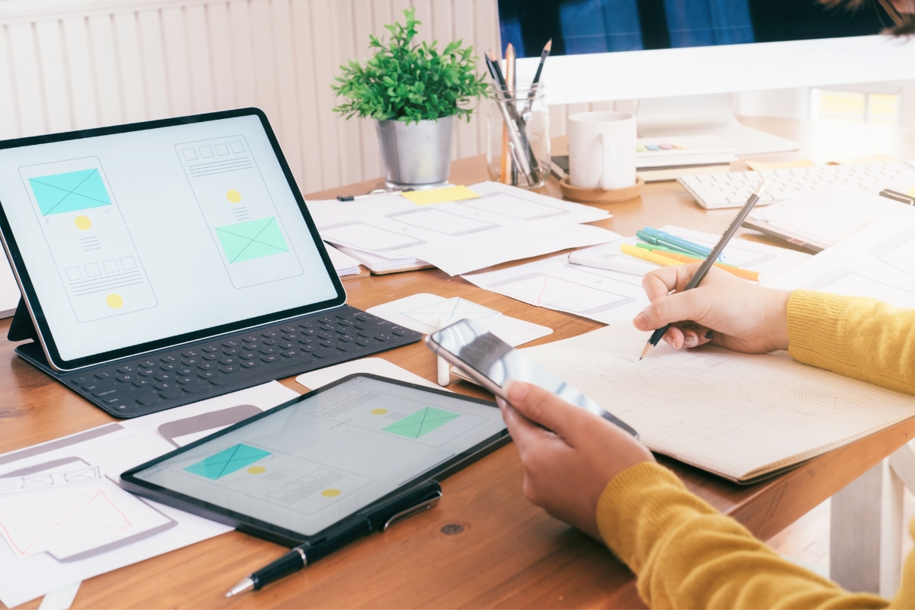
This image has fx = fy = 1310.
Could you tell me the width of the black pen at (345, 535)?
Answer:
1.2 cm
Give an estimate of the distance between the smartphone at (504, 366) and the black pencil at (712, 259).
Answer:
22.1 cm
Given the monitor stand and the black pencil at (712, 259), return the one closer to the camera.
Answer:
the black pencil
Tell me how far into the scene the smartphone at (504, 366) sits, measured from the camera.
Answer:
75.4 cm
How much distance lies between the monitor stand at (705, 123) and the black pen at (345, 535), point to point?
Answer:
97.9 cm
